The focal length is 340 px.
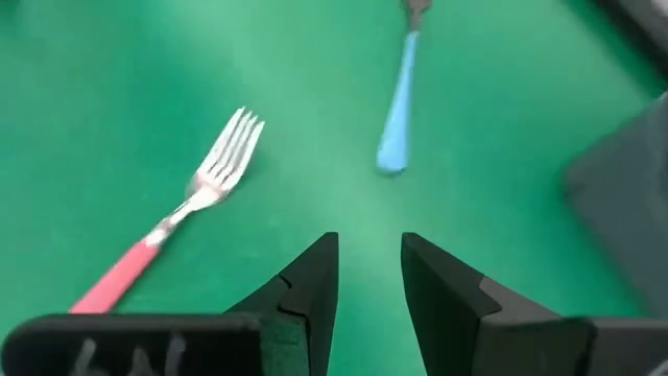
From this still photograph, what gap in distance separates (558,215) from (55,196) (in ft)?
1.09

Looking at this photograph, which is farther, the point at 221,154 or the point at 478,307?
the point at 221,154

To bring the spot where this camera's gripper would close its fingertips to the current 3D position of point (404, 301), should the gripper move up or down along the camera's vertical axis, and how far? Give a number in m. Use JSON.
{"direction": "down", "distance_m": 0.050}

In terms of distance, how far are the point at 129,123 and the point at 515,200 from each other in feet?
0.89

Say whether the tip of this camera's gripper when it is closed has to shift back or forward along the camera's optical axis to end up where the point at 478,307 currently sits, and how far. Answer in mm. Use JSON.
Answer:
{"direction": "back", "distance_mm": 48}

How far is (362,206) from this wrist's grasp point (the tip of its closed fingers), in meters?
0.12

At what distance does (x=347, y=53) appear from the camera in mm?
259

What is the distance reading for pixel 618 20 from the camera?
10.58 inches

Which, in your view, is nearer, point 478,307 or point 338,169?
point 478,307

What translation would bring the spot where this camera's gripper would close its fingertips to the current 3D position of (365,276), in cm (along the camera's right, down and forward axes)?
(0.5, 3.6, 10.3)

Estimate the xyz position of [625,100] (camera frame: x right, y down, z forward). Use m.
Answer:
(0.210, -0.065, 0.249)

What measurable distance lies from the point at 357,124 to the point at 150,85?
155 millimetres

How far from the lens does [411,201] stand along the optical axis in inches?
8.91

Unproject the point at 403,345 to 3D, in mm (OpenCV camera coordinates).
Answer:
(37, 92, 201)

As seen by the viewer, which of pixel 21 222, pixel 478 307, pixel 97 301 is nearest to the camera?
pixel 478 307

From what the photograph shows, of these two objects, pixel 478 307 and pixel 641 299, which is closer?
pixel 478 307

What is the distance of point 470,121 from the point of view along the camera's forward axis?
0.799ft

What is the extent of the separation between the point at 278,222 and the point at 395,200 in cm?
7.8

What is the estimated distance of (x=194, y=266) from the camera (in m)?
0.21

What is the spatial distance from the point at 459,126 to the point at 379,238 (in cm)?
9.9

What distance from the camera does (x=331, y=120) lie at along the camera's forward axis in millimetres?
242

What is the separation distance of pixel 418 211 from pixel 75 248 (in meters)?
0.22

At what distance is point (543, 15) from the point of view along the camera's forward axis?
10.66 inches

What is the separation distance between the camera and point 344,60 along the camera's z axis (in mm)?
257

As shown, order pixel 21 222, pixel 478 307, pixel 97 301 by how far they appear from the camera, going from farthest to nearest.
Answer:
1. pixel 21 222
2. pixel 97 301
3. pixel 478 307

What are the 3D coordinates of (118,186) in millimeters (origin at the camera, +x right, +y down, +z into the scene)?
(-149, -2, 226)

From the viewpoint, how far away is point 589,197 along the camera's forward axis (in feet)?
0.71
